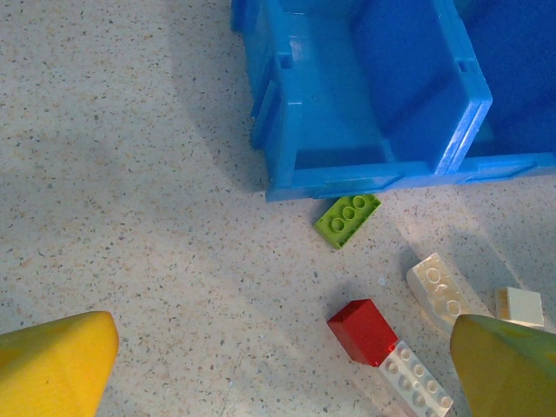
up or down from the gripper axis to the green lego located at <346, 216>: down
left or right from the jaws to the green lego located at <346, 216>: right
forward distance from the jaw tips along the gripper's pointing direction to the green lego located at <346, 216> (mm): 204
